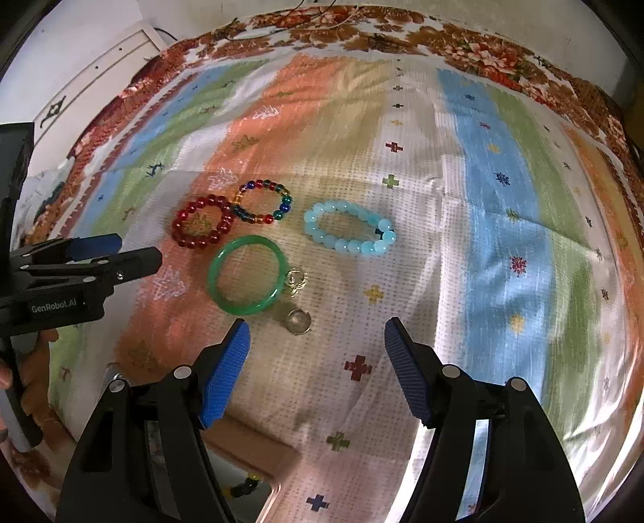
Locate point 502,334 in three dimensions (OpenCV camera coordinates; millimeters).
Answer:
(156, 61, 164)

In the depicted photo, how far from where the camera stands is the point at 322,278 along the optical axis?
20.2 cm

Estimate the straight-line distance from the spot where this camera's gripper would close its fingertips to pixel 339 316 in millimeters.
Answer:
60

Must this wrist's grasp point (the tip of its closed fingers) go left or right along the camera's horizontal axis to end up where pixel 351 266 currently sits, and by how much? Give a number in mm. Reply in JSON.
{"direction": "right", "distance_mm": 24}

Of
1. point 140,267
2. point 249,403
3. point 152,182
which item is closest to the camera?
point 140,267

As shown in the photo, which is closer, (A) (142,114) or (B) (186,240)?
(B) (186,240)

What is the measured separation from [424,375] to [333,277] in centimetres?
13.2

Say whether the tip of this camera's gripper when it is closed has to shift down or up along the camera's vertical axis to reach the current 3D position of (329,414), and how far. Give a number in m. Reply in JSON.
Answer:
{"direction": "down", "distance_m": 0.073}

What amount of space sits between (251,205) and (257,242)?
4.8 cm

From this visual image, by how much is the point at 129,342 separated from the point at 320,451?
0.209 m

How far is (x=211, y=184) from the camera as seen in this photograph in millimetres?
265

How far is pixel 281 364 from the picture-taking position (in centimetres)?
17.5

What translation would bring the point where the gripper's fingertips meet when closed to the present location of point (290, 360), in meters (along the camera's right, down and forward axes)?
(-0.024, 0.037, 0.047)

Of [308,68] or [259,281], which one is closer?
[259,281]

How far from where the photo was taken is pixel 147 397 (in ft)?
0.201

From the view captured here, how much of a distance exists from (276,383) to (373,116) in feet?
1.081

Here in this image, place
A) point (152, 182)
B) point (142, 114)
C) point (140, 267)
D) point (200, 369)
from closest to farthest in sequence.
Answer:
1. point (200, 369)
2. point (140, 267)
3. point (152, 182)
4. point (142, 114)

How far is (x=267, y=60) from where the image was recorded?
430 millimetres

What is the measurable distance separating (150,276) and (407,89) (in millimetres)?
454

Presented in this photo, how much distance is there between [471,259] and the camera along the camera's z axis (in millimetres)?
194

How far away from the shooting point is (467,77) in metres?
0.352

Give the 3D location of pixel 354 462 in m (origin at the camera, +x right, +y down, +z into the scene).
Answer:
(0.024, 0.141, 0.132)

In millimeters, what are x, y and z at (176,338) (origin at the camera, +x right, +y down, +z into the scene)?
(-132, 69, 190)

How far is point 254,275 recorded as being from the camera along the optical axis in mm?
209

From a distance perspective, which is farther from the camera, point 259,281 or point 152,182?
point 152,182

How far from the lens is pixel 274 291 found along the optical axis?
19.8 cm

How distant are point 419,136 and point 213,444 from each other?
1.249 ft
